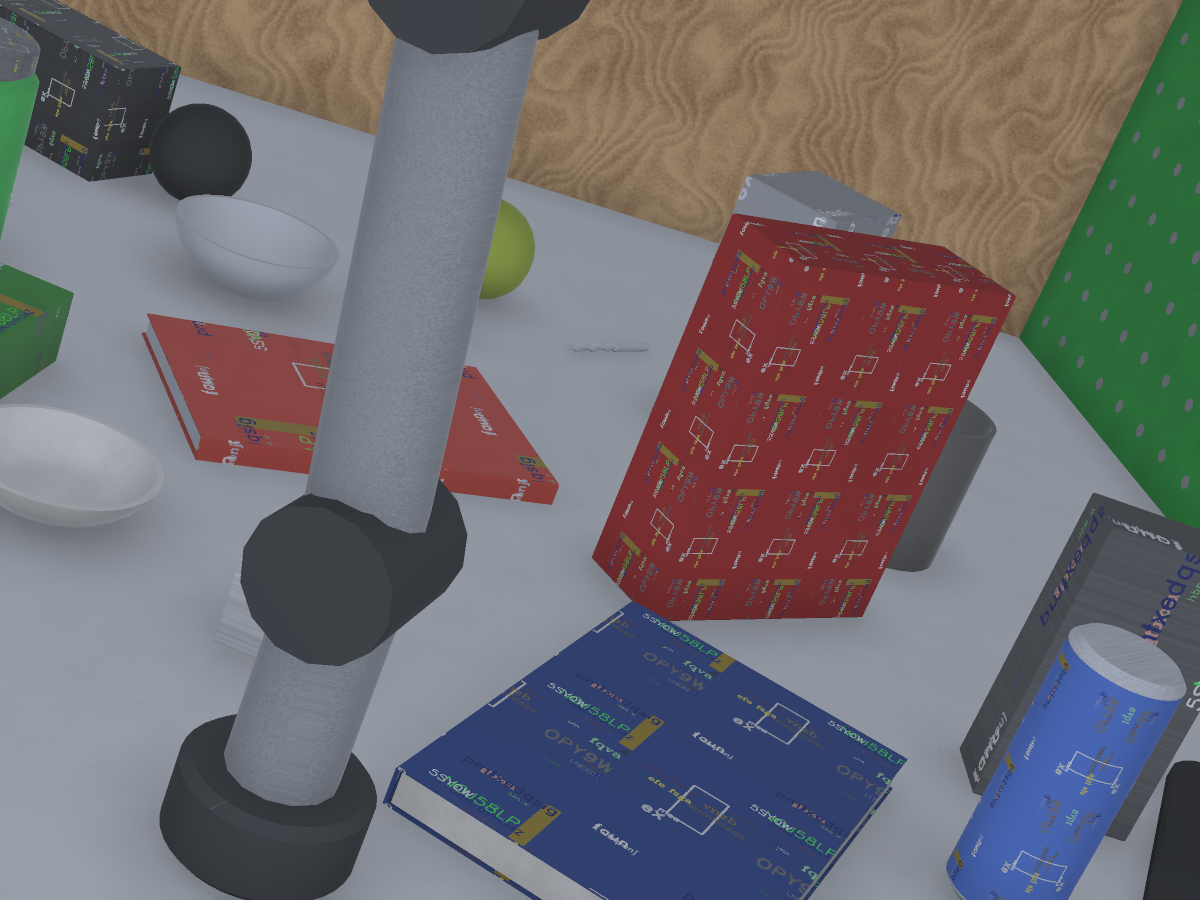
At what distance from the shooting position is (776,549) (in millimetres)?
992

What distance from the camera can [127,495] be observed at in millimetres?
875

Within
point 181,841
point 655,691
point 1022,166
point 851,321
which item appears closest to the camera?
point 181,841

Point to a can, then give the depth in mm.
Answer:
(1067, 767), 796 mm

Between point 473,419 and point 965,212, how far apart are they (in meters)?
0.718

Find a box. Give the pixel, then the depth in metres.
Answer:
(798,423), 0.949 metres

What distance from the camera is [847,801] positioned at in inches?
33.19

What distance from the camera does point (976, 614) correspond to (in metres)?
1.126

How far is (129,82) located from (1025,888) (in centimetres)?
76.1

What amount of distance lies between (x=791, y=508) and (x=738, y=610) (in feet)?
0.209

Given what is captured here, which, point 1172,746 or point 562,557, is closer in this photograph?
point 1172,746

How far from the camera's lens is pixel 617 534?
993 millimetres

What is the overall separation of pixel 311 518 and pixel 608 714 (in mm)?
256

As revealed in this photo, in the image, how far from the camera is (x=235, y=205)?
1.200 m

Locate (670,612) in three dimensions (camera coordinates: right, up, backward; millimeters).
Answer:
(36, -83, -973)

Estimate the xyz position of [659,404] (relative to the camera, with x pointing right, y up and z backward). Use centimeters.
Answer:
(3.0, 2.3, -97.1)

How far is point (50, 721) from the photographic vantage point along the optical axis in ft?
2.368

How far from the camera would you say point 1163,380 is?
1.466 m

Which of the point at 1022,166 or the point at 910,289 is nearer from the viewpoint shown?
the point at 910,289
